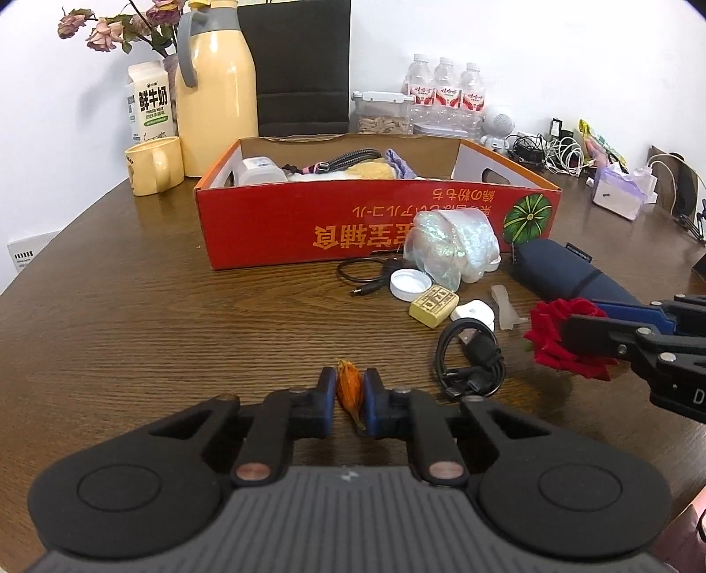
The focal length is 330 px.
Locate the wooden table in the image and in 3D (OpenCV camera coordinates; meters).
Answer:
[131, 318], at (-0.164, 0.018, 0.208)

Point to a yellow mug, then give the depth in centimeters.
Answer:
[154,165], 37.8 centimeters

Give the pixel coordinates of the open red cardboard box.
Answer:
(353, 220)

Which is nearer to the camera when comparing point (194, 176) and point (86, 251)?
point (86, 251)

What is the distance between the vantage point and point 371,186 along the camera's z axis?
231 millimetres

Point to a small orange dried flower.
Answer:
(349, 390)

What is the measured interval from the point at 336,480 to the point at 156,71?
2.256 ft

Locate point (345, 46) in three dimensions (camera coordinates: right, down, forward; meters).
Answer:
(-0.010, -0.456, 0.482)

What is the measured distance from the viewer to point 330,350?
0.633ft

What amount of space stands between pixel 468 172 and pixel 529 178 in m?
0.134

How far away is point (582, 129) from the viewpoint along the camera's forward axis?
2.171ft

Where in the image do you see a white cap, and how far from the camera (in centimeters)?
(407,284), 23.5 centimeters

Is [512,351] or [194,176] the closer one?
[512,351]

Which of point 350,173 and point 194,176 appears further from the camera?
point 194,176

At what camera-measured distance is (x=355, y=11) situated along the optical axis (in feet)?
1.698

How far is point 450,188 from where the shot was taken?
24.2 centimetres

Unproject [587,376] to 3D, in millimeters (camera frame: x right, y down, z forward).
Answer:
(128, 44, 141)

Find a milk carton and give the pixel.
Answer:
[147, 106]

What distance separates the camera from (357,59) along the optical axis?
23.26 inches

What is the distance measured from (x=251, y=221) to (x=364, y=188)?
0.087 metres

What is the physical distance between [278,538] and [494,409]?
2.69 inches

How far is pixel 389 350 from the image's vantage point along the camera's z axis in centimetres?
19.4

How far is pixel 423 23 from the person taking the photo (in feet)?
1.767
